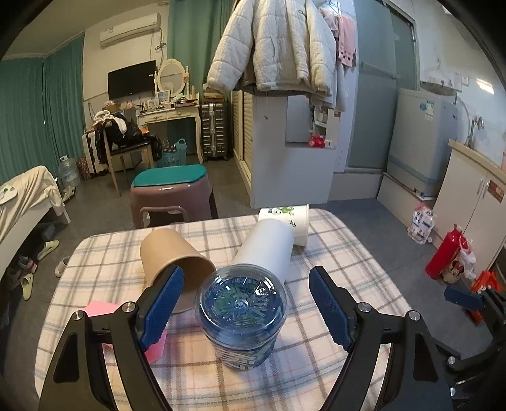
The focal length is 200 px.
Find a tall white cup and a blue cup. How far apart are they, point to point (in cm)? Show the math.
Tall white cup: pixel (265, 247), depth ≈ 23.4 cm
Blue cup: pixel (241, 311), depth ≈ 11.4 cm
Difference across the image ≈ 3.6 cm
Depth difference = 23.4 - 11.4 = 12.0 cm
Straight-line distance = √(difference across the image² + depth difference²) = √(3.6² + 12.0²) = 12.5 cm
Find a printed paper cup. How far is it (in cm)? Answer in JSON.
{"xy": [289, 217], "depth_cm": 29.8}
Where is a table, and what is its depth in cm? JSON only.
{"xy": [332, 247], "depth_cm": 32.4}
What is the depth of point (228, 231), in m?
0.363
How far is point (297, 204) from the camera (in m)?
1.429
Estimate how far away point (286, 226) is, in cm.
27.9
